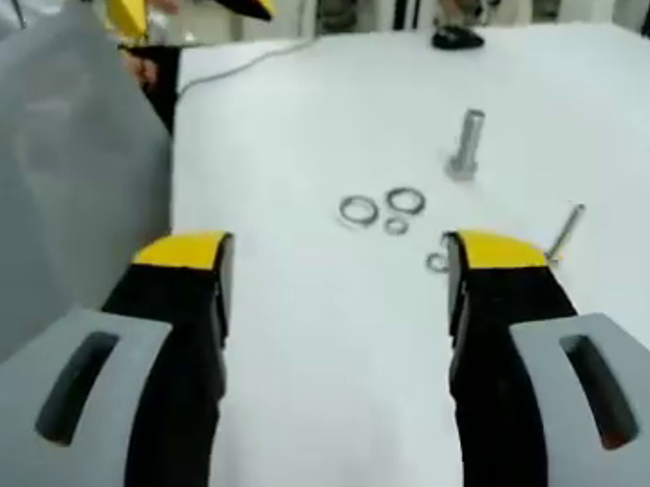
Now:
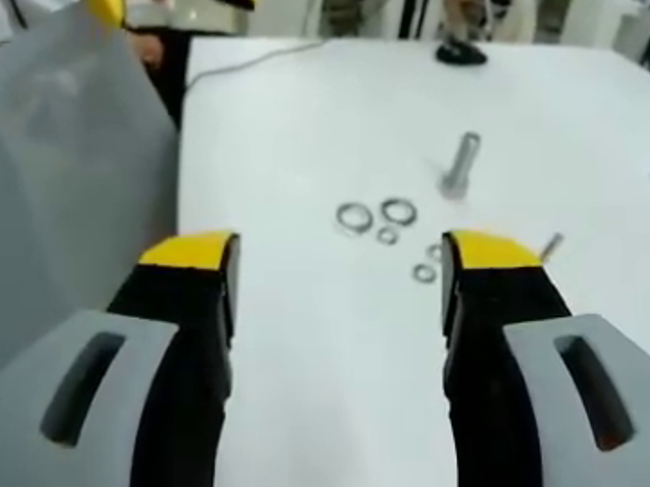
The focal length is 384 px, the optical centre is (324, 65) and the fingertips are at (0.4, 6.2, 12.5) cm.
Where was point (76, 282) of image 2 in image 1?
[73, 284]
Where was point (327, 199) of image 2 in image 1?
[330, 193]
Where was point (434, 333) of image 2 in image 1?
[442, 330]
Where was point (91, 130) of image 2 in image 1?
[82, 136]
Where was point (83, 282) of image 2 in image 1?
[81, 284]
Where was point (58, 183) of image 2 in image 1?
[51, 187]
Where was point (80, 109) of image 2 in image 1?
[70, 116]
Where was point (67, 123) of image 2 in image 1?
[58, 129]
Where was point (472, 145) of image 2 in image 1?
[476, 122]
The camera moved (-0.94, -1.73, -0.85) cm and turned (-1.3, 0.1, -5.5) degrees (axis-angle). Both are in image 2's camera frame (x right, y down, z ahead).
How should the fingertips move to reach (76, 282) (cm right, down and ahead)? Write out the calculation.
Same point in image 1: (73, 284)
Lens distortion: too large to triangulate
Estimated depth: about 18.6 cm
Right of the camera: about -16.7 cm
Down from the camera: about 14.6 cm
Offset = (right, down, depth) - fingertips = (-16.7, 14.6, 18.6) - (0.4, 6.2, 12.5) = (-17.1, 8.4, 6.1) cm
Between the fingers? no
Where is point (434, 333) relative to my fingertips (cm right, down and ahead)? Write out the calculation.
Same point in image 1: (442, 330)
Lens distortion: too large to triangulate
Estimated depth: about 21.1 cm
Right of the camera: about 7.6 cm
Down from the camera: about 18.7 cm
Offset = (right, down, depth) - fingertips = (7.6, 18.7, 21.1) - (0.4, 6.2, 12.5) = (7.2, 12.5, 8.6) cm
Between the fingers? no
